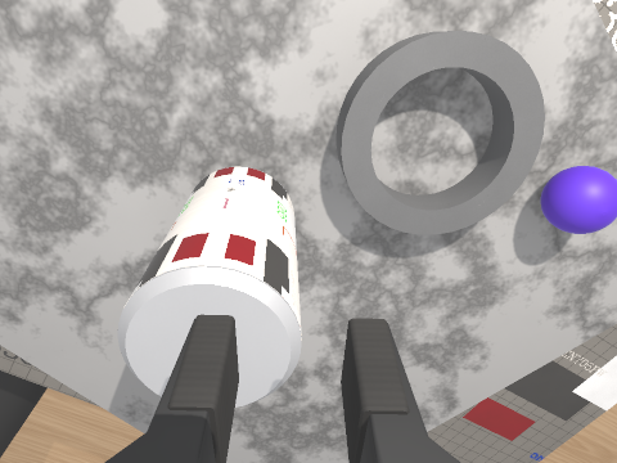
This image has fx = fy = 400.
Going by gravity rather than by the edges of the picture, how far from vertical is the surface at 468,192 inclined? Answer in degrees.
1 deg
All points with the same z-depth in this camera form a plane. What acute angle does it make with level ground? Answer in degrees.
26 deg
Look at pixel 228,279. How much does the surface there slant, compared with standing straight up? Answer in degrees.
46 deg
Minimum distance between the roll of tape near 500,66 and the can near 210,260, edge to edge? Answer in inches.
1.4 inches
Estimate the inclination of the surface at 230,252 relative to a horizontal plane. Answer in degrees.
90 deg
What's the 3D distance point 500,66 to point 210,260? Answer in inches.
6.7 inches
